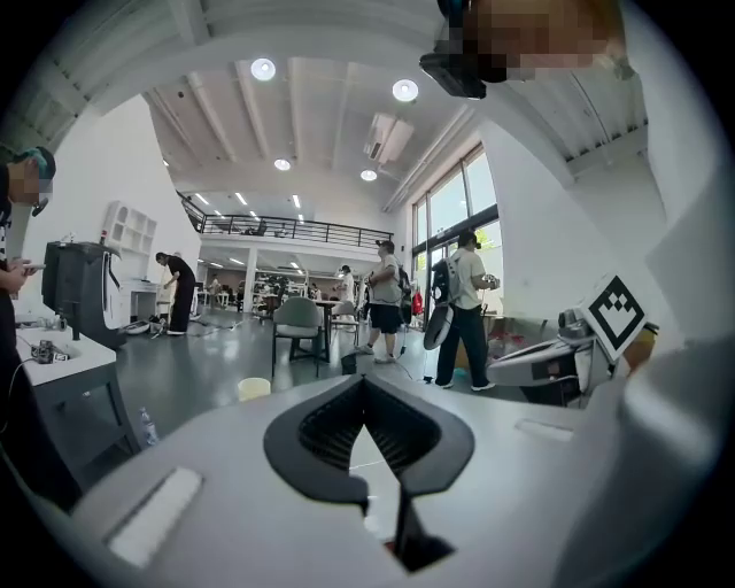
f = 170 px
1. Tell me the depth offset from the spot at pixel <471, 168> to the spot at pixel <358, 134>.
about 1.20 m
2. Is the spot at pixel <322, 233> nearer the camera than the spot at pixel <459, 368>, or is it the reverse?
the spot at pixel <459, 368>
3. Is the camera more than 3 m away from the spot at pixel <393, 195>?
yes
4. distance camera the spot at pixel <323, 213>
about 6.50 m
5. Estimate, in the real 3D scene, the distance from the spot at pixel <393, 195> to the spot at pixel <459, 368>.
about 5.98 m
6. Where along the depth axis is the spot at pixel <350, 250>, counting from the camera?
about 6.37 m
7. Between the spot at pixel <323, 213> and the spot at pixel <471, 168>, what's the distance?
about 5.28 m
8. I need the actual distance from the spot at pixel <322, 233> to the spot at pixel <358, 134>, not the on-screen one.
about 3.73 m
